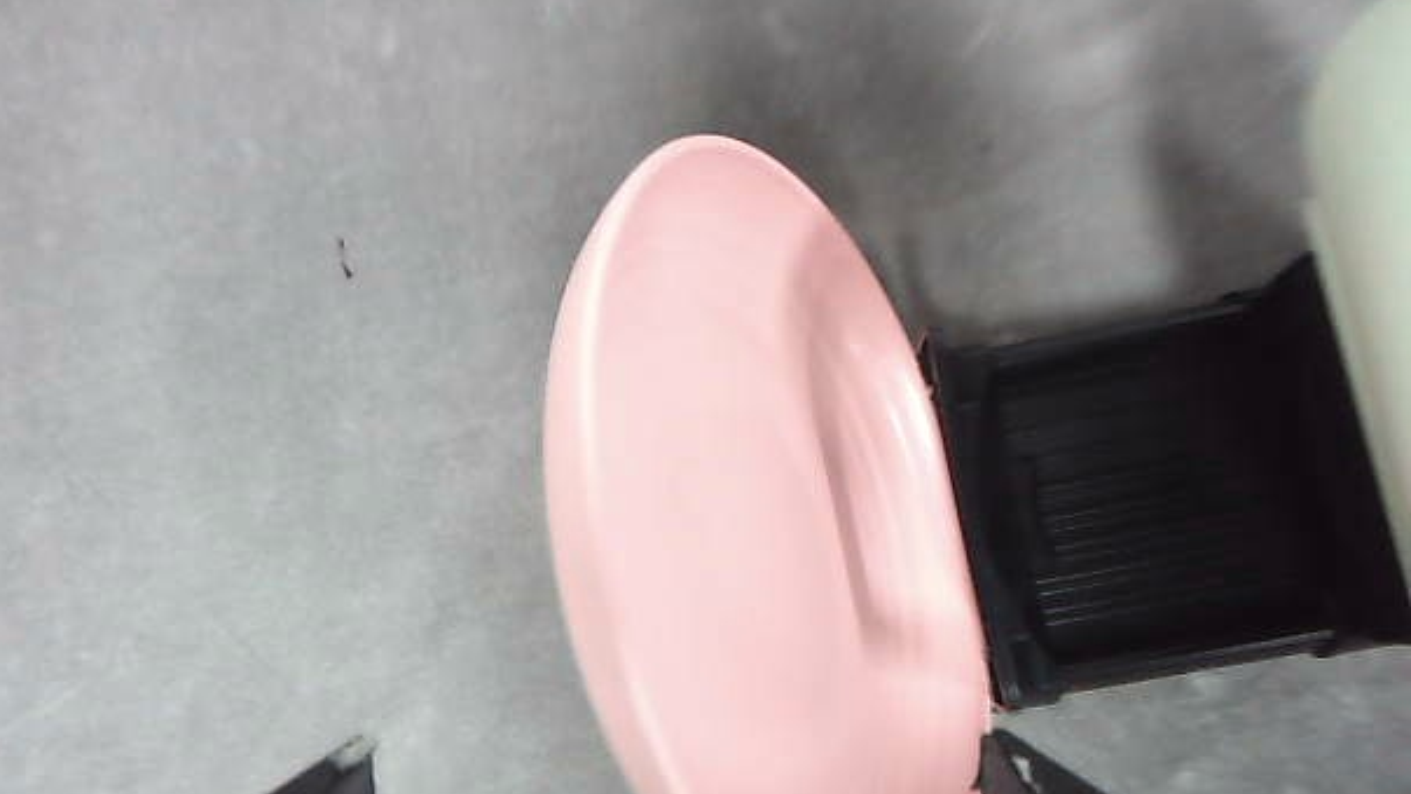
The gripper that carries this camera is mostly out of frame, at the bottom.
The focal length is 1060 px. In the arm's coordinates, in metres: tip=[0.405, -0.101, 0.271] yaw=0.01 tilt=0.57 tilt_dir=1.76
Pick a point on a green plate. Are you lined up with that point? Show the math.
Green plate: at (1370, 258)
Going straight down, the gripper lands at: (747, 749)
Error right in the image ≈ 0.121 m
Error up in the image ≈ 0.091 m
Image right, in the arm's axes = (cos(yaw), sin(yaw)) = (cos(0.01), sin(0.01)) = (1.000, 0.010)
Image up, in the arm's axes = (-sin(yaw), cos(yaw)) = (-0.010, 1.000)
Move = error right * image right + error up * image up = 0.121 * (1.000, 0.010) + 0.091 * (-0.010, 1.000) = (0.120, 0.092) m
Target = tip + move = (0.405, -0.101) + (0.120, 0.092) = (0.525, -0.009) m
Length of the move = sqrt(0.120^2 + 0.092^2) = 0.151 m
Lined up (within 0.02 m)? 0.151 >= 0.02, so no
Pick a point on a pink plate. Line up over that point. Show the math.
Pink plate: at (756, 560)
Going straight down, the gripper lands at: (747, 749)
Error right in the image ≈ 0.001 m
Error up in the image ≈ 0.046 m
Image right, in the arm's axes = (cos(yaw), sin(yaw)) = (cos(0.01), sin(0.01)) = (1.000, 0.010)
Image up, in the arm's axes = (-sin(yaw), cos(yaw)) = (-0.010, 1.000)
Move = error right * image right + error up * image up = 0.001 * (1.000, 0.010) + 0.046 * (-0.010, 1.000) = (0.001, 0.046) m
Target = tip + move = (0.405, -0.101) + (0.001, 0.046) = (0.406, -0.055) m
Length of the move = sqrt(0.001^2 + 0.046^2) = 0.046 m
Already lined up (within 0.02 m)? 0.046 >= 0.02, so no
